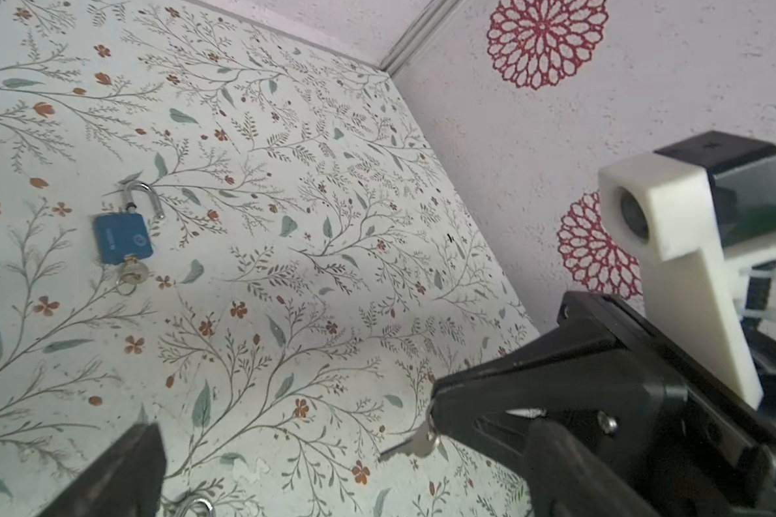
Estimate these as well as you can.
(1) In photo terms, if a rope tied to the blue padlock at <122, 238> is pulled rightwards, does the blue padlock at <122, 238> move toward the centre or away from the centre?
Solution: toward the centre
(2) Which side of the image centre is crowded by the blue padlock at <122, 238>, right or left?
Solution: left
